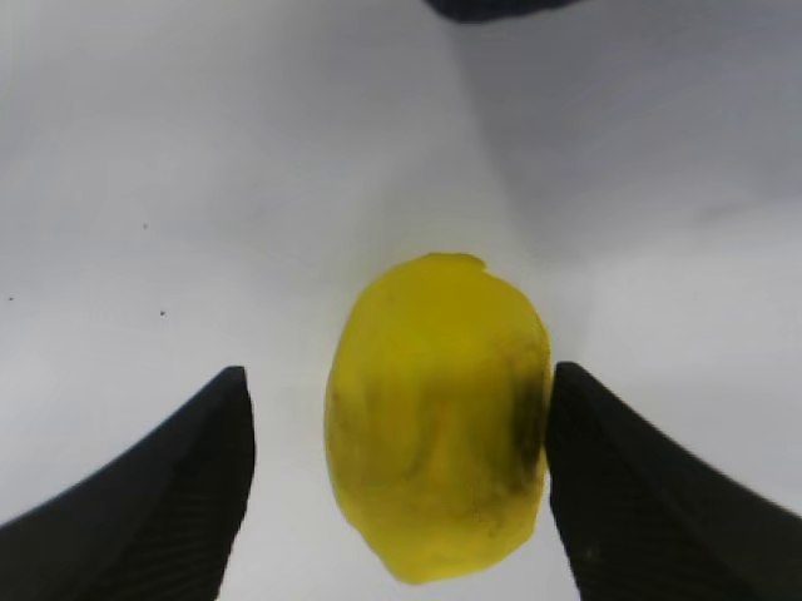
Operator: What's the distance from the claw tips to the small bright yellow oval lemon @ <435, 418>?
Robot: 0.4 in.
